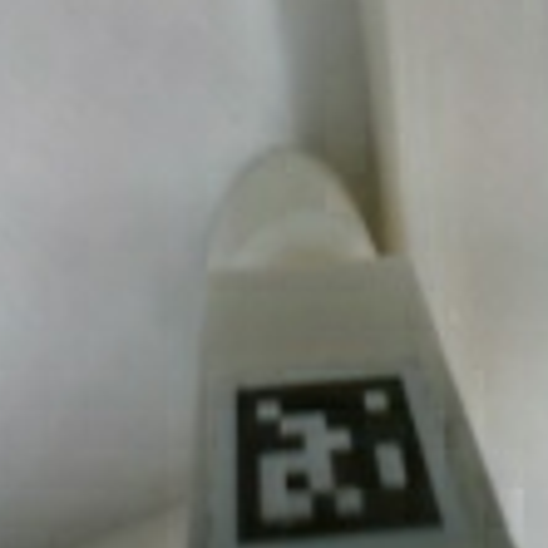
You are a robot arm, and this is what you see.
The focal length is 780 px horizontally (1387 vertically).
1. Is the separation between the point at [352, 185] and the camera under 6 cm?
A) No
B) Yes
A)
